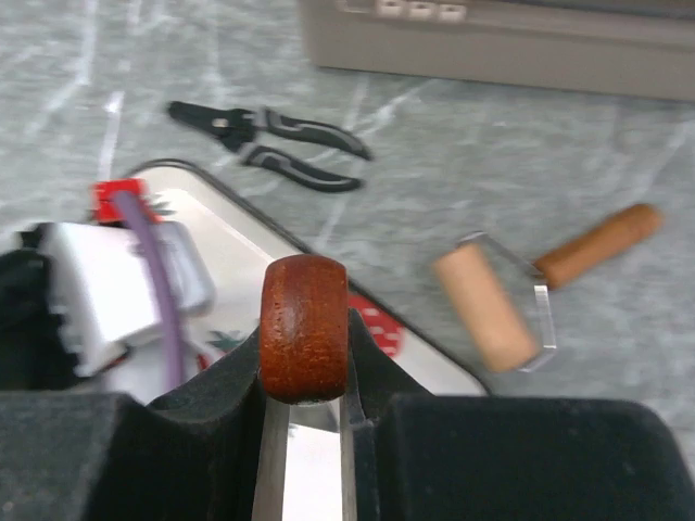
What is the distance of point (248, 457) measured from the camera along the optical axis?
0.071m

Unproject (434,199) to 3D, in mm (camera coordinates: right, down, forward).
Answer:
(74, -52, 402)

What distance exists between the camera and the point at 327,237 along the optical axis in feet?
1.272

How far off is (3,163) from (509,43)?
16.33 inches

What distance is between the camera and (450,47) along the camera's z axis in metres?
0.363

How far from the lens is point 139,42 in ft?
1.344

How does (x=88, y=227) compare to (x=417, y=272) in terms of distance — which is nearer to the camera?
(x=88, y=227)

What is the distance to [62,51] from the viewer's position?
40.2cm

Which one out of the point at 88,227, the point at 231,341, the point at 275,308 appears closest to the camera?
the point at 275,308

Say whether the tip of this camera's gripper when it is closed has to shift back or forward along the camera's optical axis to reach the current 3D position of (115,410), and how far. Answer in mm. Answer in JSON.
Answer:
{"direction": "back", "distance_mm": 113}

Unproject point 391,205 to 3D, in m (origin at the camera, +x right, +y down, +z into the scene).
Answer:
(0.037, -0.046, 0.398)

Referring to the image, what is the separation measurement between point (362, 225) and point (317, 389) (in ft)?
1.022

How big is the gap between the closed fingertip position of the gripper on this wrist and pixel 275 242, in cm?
24.0

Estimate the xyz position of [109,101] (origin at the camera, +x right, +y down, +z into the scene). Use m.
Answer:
(-0.205, -0.137, 0.397)

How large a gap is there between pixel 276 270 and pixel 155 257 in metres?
0.106

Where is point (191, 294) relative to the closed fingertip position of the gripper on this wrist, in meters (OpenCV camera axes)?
(-0.055, -0.004, 0.044)

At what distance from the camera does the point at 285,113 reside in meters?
0.407

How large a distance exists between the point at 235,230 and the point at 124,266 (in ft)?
0.653

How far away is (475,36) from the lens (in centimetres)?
34.3

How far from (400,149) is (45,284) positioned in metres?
0.290

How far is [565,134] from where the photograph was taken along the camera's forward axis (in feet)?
1.390

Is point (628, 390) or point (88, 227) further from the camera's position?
point (628, 390)

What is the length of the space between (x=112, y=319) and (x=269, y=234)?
21.1 cm

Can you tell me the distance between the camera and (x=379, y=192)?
1.309 ft

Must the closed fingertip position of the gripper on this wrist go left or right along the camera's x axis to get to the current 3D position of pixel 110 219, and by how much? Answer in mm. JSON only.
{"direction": "left", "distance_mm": 86}

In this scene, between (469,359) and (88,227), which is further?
(469,359)

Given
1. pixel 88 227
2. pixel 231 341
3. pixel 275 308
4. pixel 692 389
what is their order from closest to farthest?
pixel 275 308 < pixel 88 227 < pixel 231 341 < pixel 692 389
